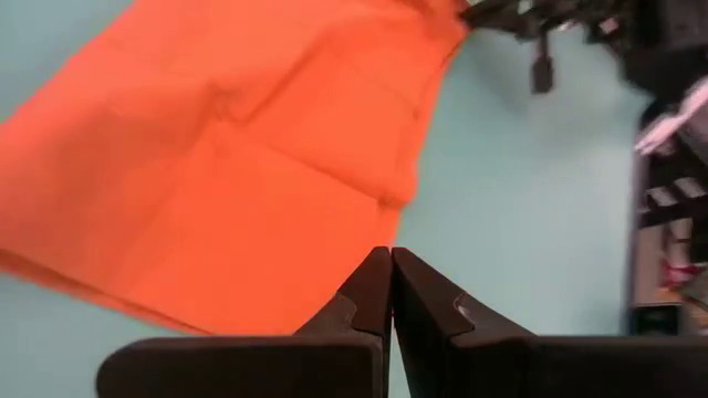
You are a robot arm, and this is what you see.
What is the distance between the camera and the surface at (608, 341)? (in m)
Roughly 0.036 m from the viewpoint.
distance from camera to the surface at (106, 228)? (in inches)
Looks like 7.6 in.
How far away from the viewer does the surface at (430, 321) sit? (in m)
Looks like 0.066 m.
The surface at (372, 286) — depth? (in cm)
About 7.8 cm from the camera.
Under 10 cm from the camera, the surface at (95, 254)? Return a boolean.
false
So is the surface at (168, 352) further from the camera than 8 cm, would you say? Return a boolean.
false
